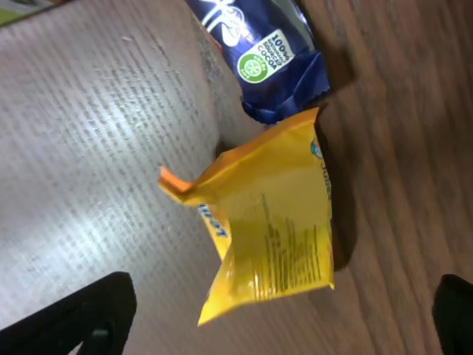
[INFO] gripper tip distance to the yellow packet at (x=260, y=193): 0.033 m
